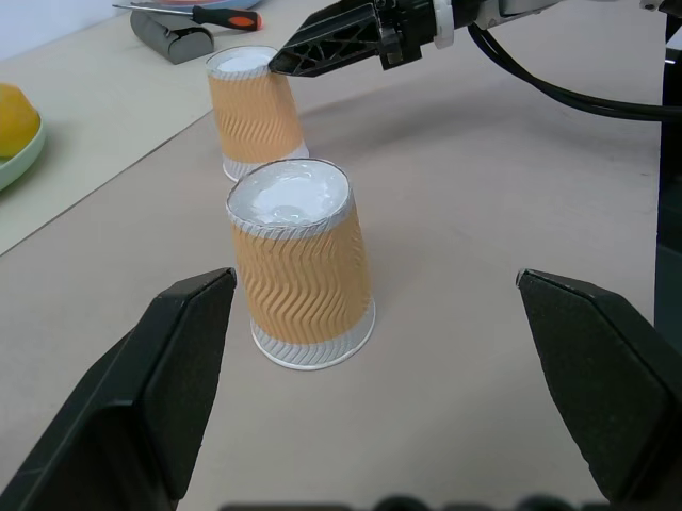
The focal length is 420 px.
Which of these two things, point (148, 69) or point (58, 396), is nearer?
point (58, 396)

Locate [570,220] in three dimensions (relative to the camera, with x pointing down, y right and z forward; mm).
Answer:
(-24, 151, 272)

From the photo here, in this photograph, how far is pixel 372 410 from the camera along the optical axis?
7.72 inches

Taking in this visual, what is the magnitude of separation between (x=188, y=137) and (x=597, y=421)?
0.397m

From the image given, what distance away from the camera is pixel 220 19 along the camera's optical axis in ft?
1.867

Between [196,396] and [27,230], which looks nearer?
[196,396]

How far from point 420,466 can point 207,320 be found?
135 millimetres

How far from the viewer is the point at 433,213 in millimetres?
288

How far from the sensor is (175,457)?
0.067 metres

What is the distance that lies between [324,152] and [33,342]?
24.1cm

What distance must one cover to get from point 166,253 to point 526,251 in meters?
0.234

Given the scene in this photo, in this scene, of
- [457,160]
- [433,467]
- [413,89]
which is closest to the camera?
[433,467]

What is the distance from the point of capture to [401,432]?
0.614 ft

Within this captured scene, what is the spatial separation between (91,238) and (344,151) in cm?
20.5

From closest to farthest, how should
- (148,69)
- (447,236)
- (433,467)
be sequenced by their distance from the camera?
1. (433,467)
2. (447,236)
3. (148,69)

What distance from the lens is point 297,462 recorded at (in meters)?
0.182

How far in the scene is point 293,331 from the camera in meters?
0.194

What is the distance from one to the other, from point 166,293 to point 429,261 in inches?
7.86

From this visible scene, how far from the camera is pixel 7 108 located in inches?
14.23

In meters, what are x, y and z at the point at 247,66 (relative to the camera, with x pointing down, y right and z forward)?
(-0.131, -0.063, 0.284)

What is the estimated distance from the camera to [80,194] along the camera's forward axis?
1.120ft

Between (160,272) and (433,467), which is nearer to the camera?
(433,467)

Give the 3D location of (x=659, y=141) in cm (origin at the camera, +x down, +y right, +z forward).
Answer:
(-9.2, 25.2, 32.5)
